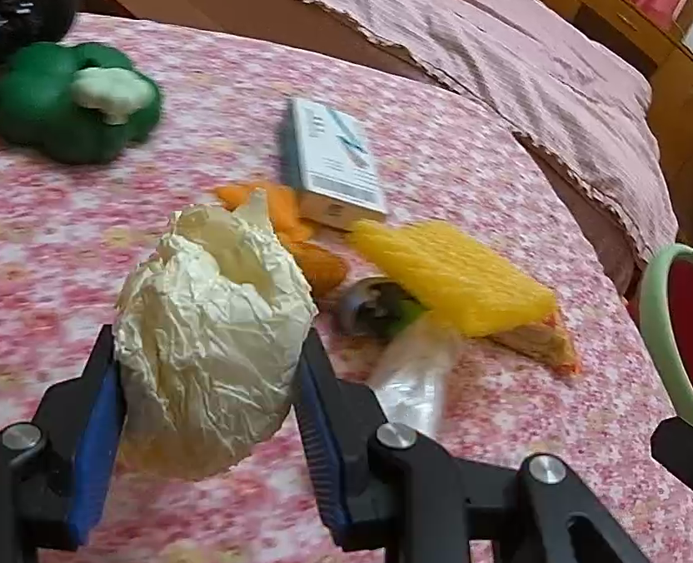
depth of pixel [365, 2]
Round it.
86 cm

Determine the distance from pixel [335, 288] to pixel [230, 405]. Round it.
12 cm

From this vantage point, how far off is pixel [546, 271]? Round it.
34 cm

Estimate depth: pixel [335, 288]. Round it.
22 cm

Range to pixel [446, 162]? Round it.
38 cm

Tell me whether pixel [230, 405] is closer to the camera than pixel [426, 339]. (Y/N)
Y

